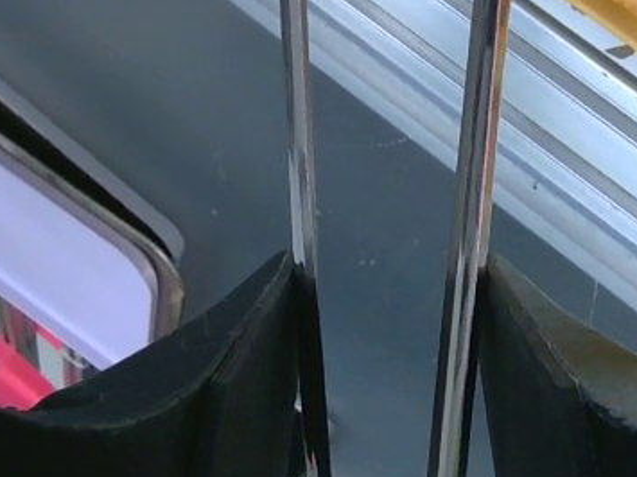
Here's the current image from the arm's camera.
(1) Looking at this photo, would you say the spot at pixel [165, 20] is nearer to the camera than the spot at pixel [411, 379]? Format: JSON
Solution: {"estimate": true}
(2) Looking at this photo, would you say the spot at pixel [115, 189] is nearer to the camera than the spot at pixel [567, 355]? Format: JSON
Solution: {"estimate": false}
(3) Looking at this photo, would you say the spot at pixel [56, 282] is nearer to the camera than the spot at pixel [146, 409]? Format: JSON
Solution: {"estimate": false}
(4) Can you measure the spot at pixel [411, 379] to the spot at pixel [146, 409] in millimetres? Format: JSON
Solution: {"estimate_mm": 390}
(5) Is it more than 900 millimeters from the camera to the spot at pixel [18, 26]? Format: JSON
Solution: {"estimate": false}
(6) Judging from the image, how far is the spot at pixel [56, 282] from the spot at pixel [115, 189] in millimetres? Format: JSON
Solution: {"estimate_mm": 114}
(7) What's the length of the vector from the spot at pixel [18, 26] to the spot at pixel [567, 355] in millimetres? Format: JSON
Solution: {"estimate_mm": 470}
